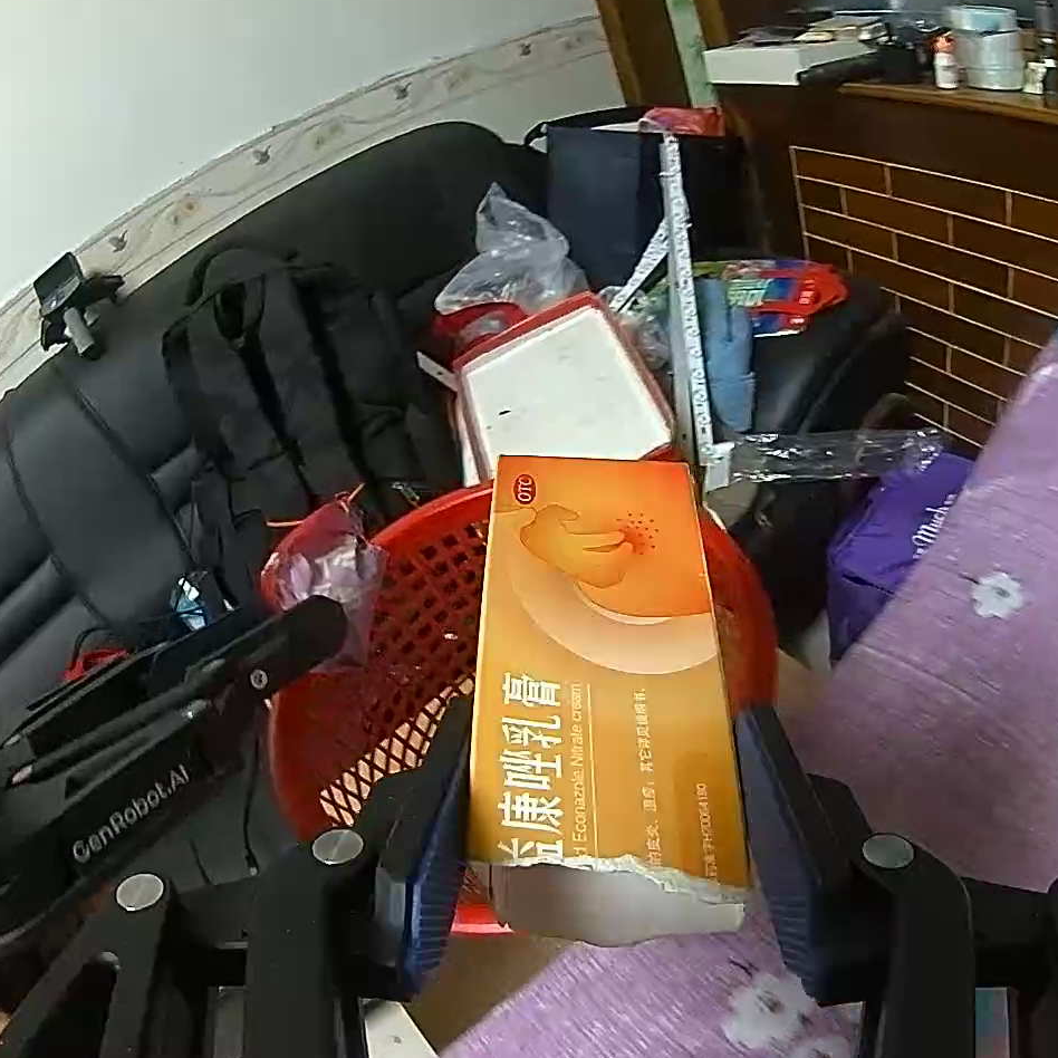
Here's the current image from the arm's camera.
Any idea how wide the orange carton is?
0.044 meters.

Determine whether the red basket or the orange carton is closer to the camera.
The orange carton.

